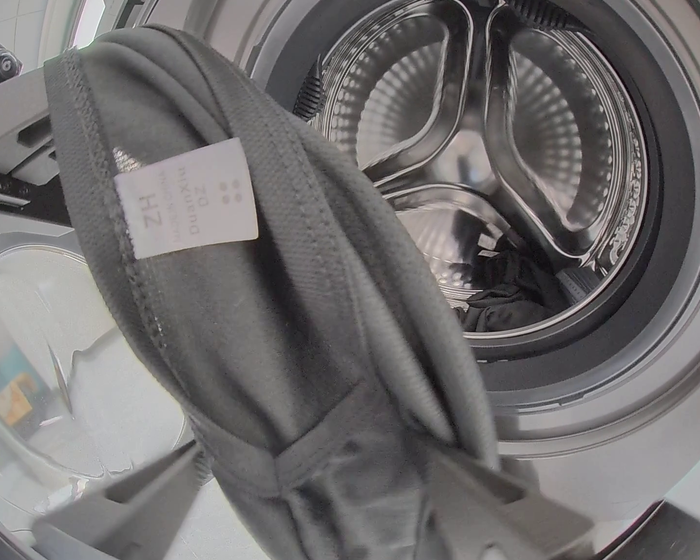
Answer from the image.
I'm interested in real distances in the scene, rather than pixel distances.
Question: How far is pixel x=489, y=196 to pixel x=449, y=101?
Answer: 6 inches.

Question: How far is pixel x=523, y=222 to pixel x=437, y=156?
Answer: 7 inches.

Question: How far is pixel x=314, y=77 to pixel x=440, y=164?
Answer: 10 inches.

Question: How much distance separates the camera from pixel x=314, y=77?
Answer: 6 inches.

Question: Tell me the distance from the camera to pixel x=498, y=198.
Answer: 14 inches.

